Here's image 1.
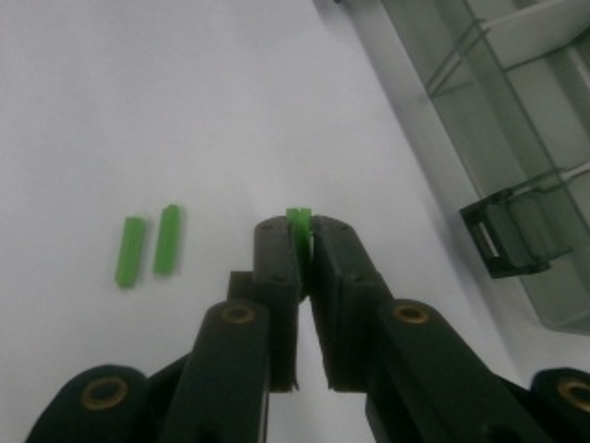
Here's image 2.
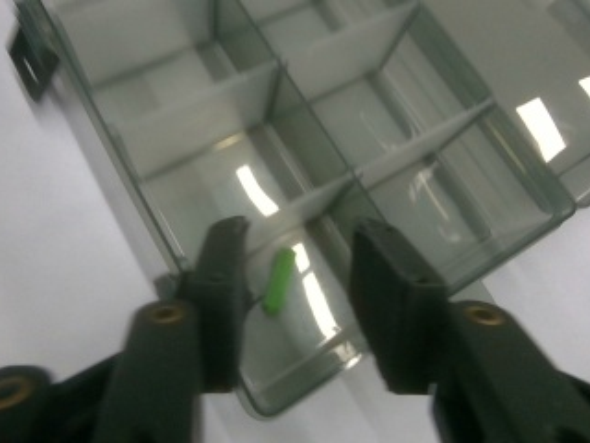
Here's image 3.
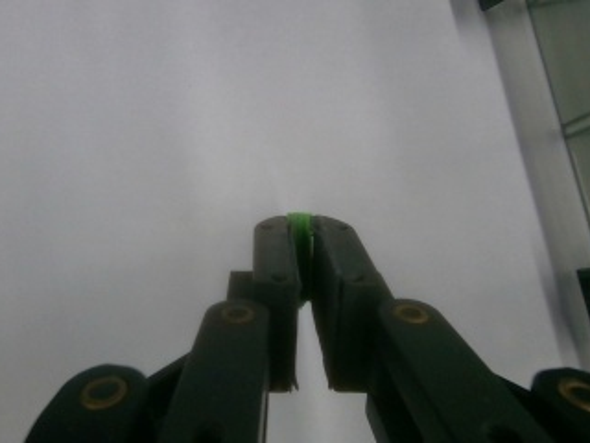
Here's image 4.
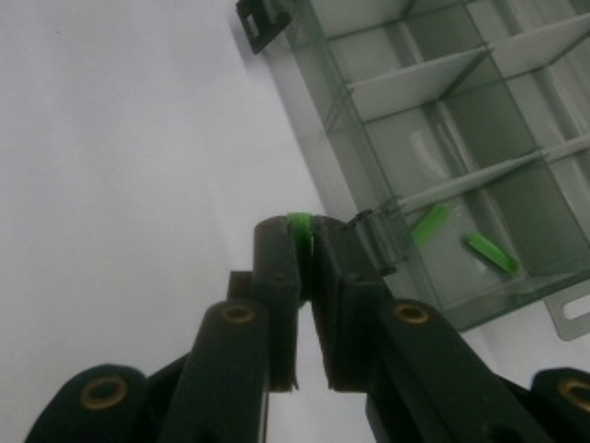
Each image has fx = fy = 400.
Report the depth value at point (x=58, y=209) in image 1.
0.143 m

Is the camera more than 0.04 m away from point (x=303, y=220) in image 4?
yep

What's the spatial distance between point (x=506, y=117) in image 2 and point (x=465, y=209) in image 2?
0.046 m

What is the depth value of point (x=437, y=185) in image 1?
0.155 m

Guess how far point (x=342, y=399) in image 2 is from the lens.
0.153 m

